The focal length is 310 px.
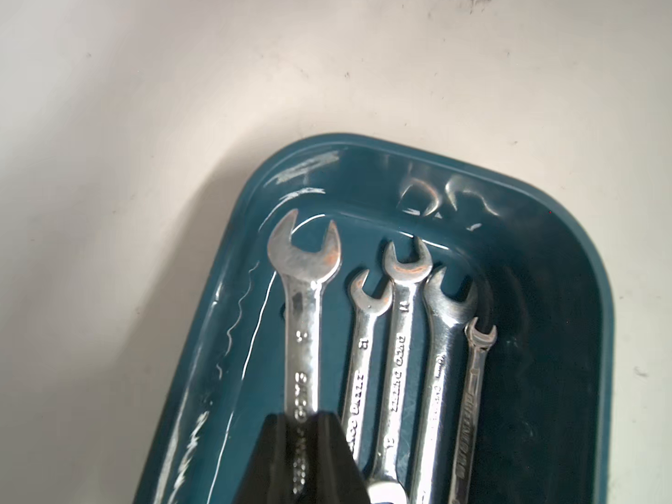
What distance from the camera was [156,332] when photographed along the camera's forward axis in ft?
0.57

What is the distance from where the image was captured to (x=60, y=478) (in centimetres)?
15.4

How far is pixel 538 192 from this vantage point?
0.461 feet

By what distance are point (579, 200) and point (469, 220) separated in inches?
4.34

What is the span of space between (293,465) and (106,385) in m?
0.15

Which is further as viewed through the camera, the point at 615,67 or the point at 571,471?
the point at 615,67

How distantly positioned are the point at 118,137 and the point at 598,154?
334 millimetres

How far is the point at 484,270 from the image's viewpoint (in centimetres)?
19.5

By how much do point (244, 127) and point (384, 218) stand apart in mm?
112

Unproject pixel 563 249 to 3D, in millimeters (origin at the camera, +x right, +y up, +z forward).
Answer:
(97, 1, 145)

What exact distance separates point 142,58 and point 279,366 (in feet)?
0.73

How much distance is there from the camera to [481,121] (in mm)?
232

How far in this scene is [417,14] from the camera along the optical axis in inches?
9.65

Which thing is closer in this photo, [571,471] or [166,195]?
[571,471]

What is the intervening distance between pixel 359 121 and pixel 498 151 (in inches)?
3.87

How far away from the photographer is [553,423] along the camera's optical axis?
147mm

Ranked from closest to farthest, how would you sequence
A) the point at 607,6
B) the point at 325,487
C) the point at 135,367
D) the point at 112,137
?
the point at 325,487, the point at 135,367, the point at 112,137, the point at 607,6

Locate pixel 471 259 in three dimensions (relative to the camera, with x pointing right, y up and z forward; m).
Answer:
(0.080, -0.004, 0.197)

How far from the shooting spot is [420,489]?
0.578 ft

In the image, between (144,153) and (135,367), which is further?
(144,153)

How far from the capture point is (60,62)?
0.661 feet

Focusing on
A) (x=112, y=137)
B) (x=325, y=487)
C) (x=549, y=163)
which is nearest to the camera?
(x=325, y=487)

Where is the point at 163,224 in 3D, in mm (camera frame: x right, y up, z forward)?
(-111, 16, 188)
